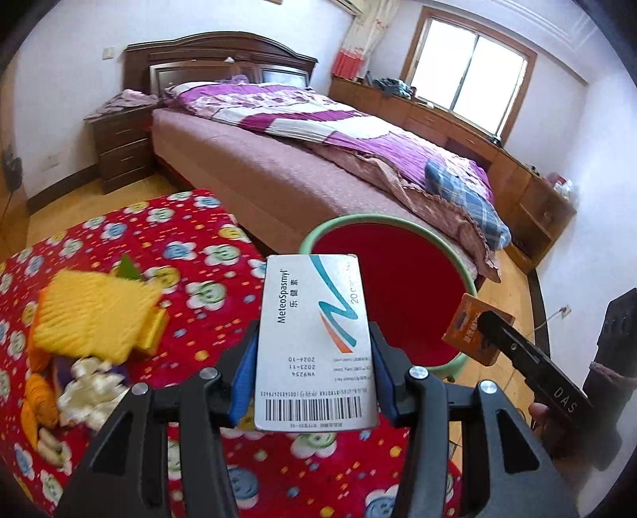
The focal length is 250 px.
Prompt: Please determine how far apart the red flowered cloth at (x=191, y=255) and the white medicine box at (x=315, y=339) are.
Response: around 20.7 cm

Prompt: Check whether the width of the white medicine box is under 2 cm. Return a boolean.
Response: false

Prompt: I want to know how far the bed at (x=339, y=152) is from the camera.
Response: around 80.9 cm

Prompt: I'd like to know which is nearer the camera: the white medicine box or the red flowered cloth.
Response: the white medicine box

